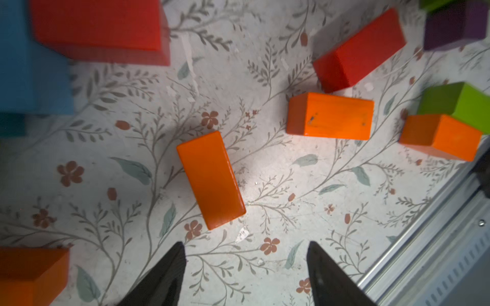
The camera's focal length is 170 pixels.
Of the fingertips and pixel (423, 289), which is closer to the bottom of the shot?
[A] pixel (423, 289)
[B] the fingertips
A
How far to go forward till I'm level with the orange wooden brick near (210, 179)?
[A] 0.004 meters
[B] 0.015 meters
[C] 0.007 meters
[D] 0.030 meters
D
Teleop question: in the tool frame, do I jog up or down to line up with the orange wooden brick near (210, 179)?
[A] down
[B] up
B
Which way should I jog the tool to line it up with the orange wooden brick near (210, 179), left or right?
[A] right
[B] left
B
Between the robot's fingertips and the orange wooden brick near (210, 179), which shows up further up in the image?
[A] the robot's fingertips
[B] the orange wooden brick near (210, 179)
B
